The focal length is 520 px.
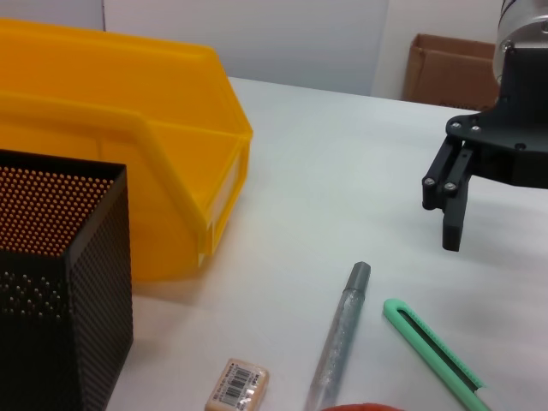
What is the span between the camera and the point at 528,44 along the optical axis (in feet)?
0.955

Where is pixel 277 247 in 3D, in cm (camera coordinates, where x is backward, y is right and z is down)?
(-38.2, 0.7, 2.9)

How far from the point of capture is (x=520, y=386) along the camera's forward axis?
29.1 centimetres

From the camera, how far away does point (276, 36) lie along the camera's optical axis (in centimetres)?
76.1

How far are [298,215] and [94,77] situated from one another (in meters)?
0.188

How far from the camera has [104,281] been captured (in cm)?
22.5

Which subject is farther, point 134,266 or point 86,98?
point 86,98

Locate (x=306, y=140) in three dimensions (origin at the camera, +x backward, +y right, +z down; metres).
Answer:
(-0.549, 0.041, -0.071)

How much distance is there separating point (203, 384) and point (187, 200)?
0.319ft

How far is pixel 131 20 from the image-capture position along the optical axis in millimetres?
730

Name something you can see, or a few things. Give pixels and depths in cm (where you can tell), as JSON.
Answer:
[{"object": "pen holder", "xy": [59, 283], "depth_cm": 18.3}, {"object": "trash can", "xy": [128, 163]}, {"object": "cardboard box", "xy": [449, 74], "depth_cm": 231.3}, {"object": "glue", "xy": [338, 342], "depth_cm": 28.9}, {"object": "eraser", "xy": [238, 385], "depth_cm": 25.7}, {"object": "art knife", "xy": [432, 348], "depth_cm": 29.9}]

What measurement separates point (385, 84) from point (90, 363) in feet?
8.645

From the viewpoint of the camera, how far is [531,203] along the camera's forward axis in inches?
18.71

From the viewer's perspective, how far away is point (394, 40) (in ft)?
8.419

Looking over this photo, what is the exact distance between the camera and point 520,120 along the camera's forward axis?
29.1cm

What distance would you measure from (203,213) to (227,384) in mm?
92

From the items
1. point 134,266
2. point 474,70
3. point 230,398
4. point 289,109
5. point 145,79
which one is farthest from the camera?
point 474,70

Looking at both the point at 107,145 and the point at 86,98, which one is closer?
the point at 107,145
